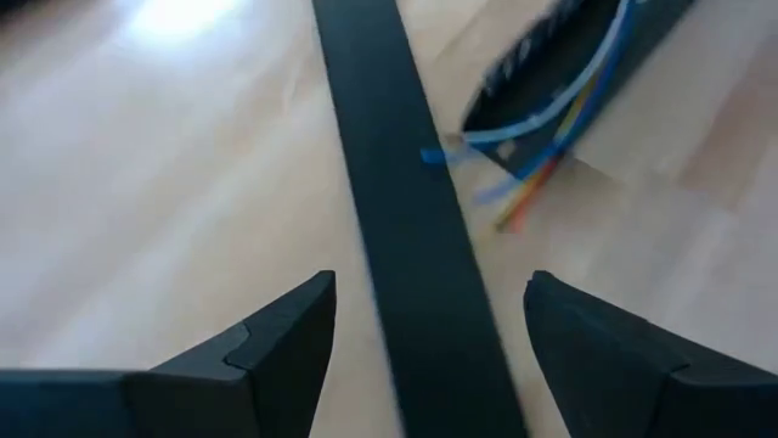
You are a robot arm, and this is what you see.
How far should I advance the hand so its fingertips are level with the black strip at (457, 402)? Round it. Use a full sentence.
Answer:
Counting only the direction the gripper points, the black strip at (457, 402) is ahead of the jaw tips by 3 cm.
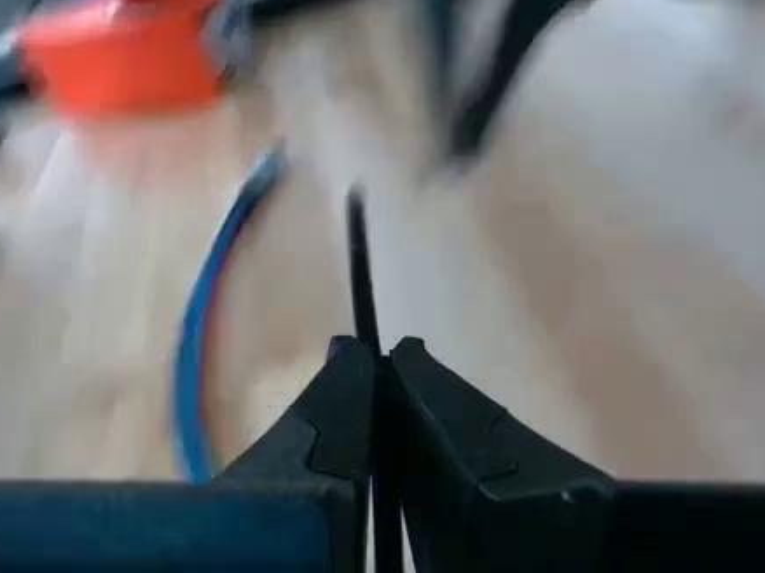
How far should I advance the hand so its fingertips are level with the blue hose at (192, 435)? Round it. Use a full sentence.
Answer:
Counting only the direction the gripper points, the blue hose at (192, 435) is ahead of the jaw tips by 7 cm.
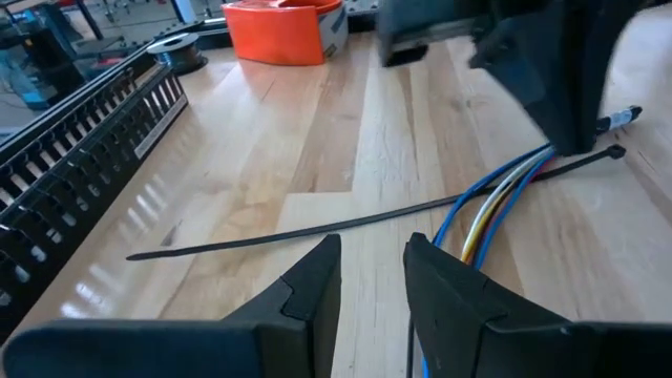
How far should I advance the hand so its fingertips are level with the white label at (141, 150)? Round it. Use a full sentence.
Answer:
Counting only the direction the gripper points, the white label at (141, 150) is ahead of the jaw tips by 19 cm.
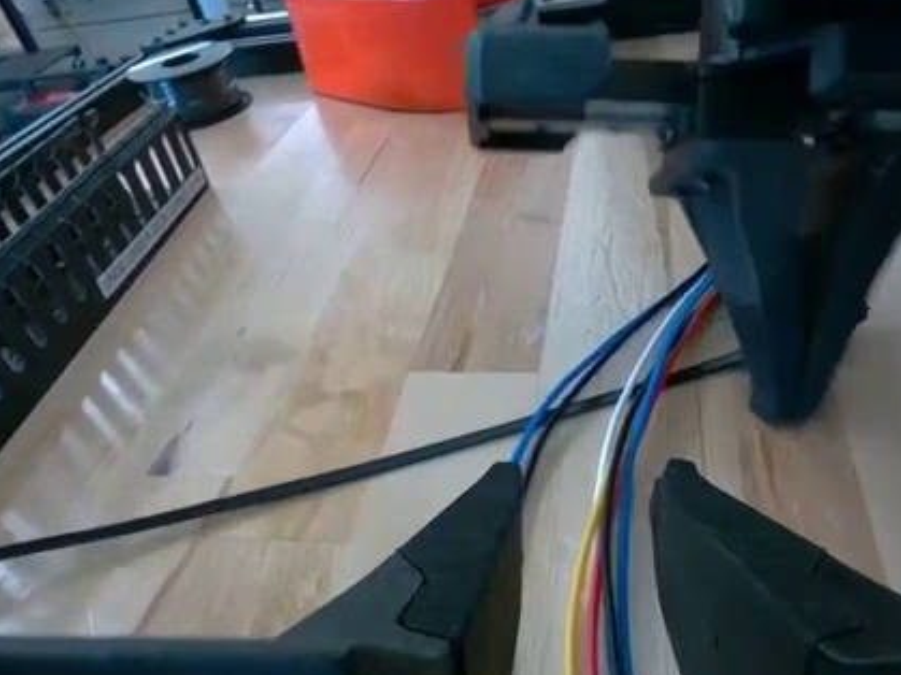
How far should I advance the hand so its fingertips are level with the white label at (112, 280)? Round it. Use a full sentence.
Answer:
Counting only the direction the gripper points, the white label at (112, 280) is ahead of the jaw tips by 19 cm.
